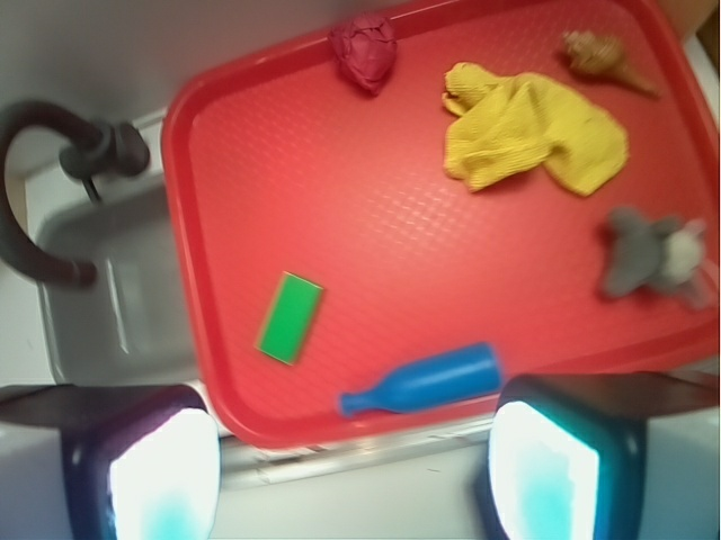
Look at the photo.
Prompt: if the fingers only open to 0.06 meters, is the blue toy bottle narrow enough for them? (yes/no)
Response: Yes.

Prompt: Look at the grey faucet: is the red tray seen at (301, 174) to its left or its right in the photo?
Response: Right.

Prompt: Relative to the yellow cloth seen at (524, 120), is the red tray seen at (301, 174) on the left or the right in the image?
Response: Left.

